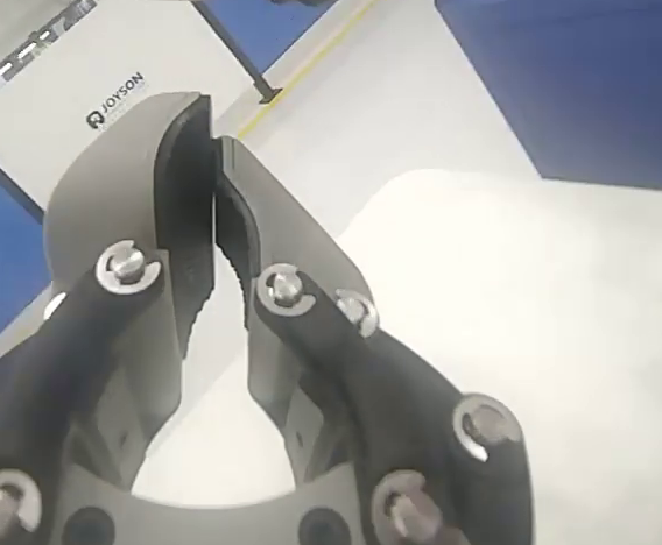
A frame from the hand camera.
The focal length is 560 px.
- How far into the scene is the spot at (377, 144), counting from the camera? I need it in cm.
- about 220.5 centimetres
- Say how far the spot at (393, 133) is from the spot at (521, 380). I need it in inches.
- about 72.8 inches
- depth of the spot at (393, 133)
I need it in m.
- about 2.179 metres
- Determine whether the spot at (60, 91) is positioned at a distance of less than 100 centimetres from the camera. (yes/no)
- no
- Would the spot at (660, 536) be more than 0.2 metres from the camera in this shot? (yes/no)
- yes
